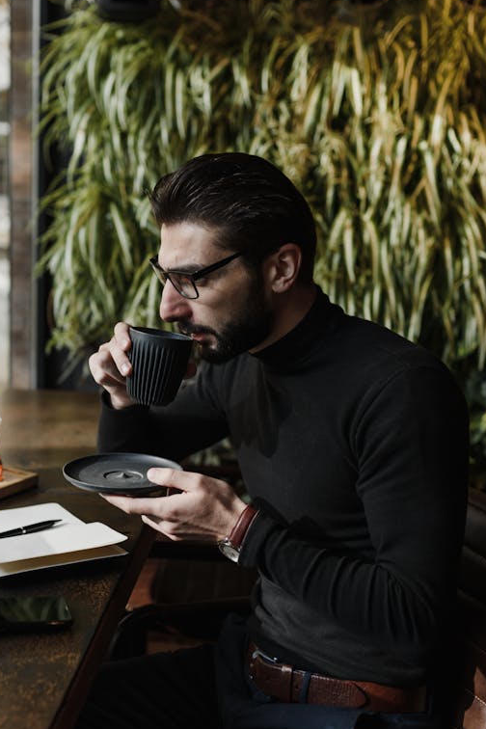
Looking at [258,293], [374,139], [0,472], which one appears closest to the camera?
[258,293]

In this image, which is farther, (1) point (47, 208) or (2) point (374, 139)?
(1) point (47, 208)

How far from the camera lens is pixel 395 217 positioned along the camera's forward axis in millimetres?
2785

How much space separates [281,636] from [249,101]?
192cm

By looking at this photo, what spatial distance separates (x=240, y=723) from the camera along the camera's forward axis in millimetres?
1339

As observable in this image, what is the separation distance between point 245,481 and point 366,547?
280 mm

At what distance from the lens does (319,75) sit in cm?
285

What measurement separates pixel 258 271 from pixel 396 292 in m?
1.55

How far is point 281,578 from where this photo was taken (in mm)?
1244

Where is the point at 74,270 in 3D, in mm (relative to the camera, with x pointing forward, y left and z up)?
(2977, 545, 304)

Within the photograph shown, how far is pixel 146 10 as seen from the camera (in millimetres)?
2830

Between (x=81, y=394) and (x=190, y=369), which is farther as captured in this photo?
(x=81, y=394)

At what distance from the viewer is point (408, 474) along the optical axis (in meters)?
1.20

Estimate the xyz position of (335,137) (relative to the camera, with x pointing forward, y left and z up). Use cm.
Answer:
(280, -28, 68)

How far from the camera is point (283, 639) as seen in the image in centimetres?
136

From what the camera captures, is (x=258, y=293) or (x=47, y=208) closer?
(x=258, y=293)

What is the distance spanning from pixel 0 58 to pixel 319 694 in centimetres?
260

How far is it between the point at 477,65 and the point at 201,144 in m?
0.87

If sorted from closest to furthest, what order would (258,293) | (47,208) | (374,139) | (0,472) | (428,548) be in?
(428,548), (258,293), (0,472), (374,139), (47,208)

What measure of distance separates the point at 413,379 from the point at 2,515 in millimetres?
709

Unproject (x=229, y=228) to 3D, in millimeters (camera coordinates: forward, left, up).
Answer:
(1390, 21, 205)

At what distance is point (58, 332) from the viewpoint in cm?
320

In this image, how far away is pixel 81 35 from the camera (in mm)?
2964
